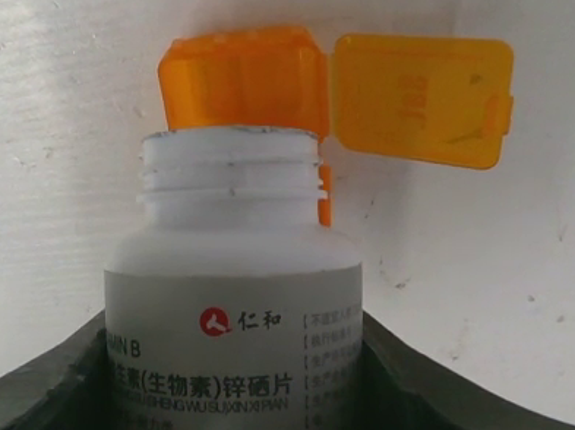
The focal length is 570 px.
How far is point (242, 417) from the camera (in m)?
0.093
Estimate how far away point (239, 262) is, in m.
0.092
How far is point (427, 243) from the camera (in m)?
0.186
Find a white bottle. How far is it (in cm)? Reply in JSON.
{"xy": [233, 296], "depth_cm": 9.2}
